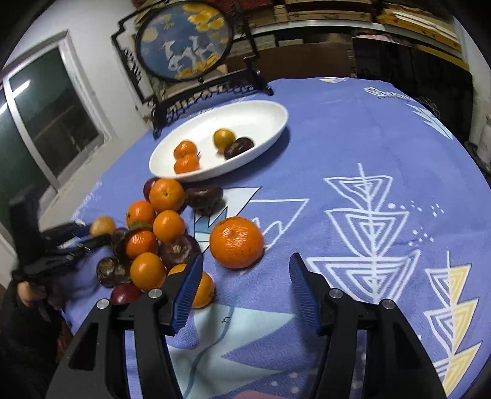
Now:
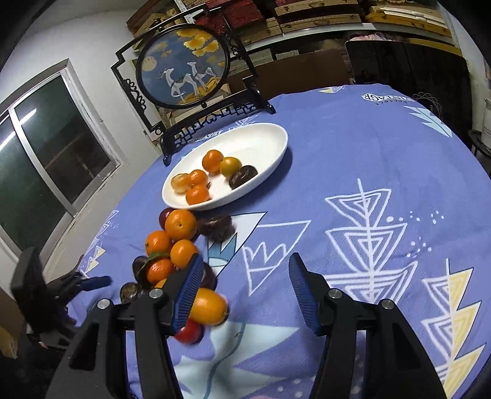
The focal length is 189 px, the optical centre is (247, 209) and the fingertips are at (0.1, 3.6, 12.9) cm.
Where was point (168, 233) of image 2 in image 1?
[152, 203]
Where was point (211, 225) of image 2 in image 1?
[200, 195]
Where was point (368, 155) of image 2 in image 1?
[369, 142]
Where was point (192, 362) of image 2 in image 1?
[174, 350]
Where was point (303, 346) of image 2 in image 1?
[298, 335]
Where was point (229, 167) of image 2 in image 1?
[223, 139]
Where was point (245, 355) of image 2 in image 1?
[234, 344]
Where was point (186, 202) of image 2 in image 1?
[173, 171]
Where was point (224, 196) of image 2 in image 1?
[215, 166]
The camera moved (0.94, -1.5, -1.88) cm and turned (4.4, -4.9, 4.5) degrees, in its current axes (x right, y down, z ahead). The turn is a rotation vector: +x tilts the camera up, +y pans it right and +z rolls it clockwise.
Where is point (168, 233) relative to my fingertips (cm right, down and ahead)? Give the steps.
In image 1: (152, 203)
Lens distortion: small
Without the rotation = (152, 203) rotated by (-4.4, 4.9, -4.5) degrees = (172, 224)
Shift in y = 224 - 233 = -9 px, too small to triangulate
Depth by eye ≈ 24.6 cm
Right of the camera ≈ -11.0 cm
Down from the camera ≈ 3.3 cm
Offset = (right, down, depth) - fingertips = (-11.0, 3.3, 24.6) - (0.1, 3.6, 12.9) = (-11.1, -0.3, 11.7) cm
Would closing now pinch that exact spot? no
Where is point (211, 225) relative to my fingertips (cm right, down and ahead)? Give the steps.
In image 1: (200, 195)
Lens distortion: small
Without the rotation = (200, 195) rotated by (-4.4, 4.9, -4.5) degrees = (217, 213)
Shift in y = 213 - 225 = -12 px
Pixels from centre = 213 - 209 = 4 px
Depth = (focal length · move down - pixels from centre · move ahead) / shift = (189 · (-1.5) - 4 · (-1.88)) / (-12) = (-283.5 - (-7.52)) / (-12) = -275.98 / (-12) = 23.0 cm
Right of the camera = (x - centre x) · depth / focal length = (211 - 247) · 23.0 / 189 = -4.4 cm
Down from the camera = (y - centre y) · depth / focal length = (225 - 209) · 23.0 / 189 = 1.9 cm
Offset = (right, down, depth) - fingertips = (-4.4, 1.9, 23.0) - (0.1, 3.6, 12.9) = (-4.5, -1.7, 10.1) cm
Would closing now pinch that exact spot? no
